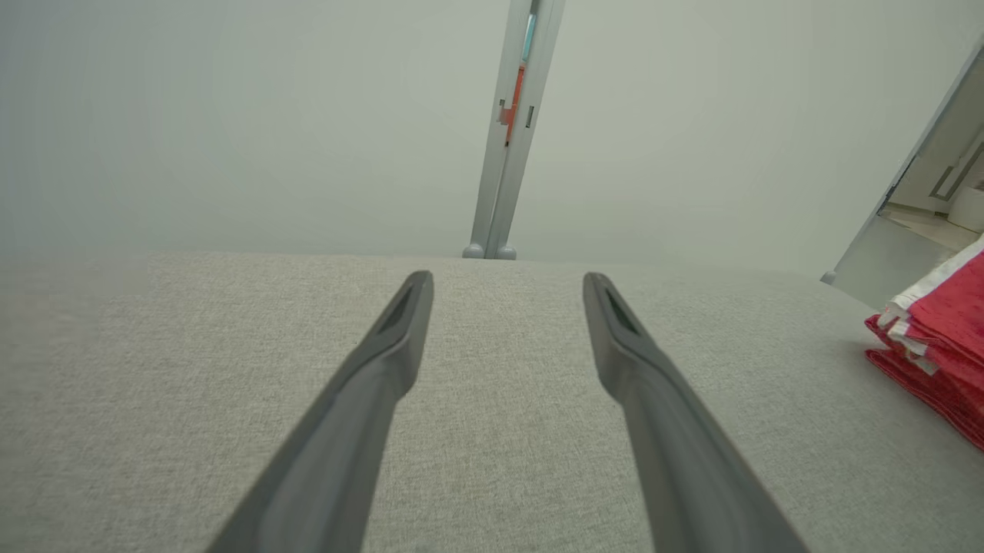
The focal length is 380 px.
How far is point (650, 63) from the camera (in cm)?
62.6
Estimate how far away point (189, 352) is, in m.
0.23
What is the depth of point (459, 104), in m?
0.59
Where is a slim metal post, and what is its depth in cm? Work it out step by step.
Position in the image: (513, 157)
Endpoints: (489, 124), (533, 132)
Size in the image = sqrt((533 - 489)**2 + (132 - 124)**2) = 45 px
Physical size ~ 7.8 cm
Distance from the camera = focal length * physical size / size in the image = 380 * 7.8 / 45 = 65.9 cm
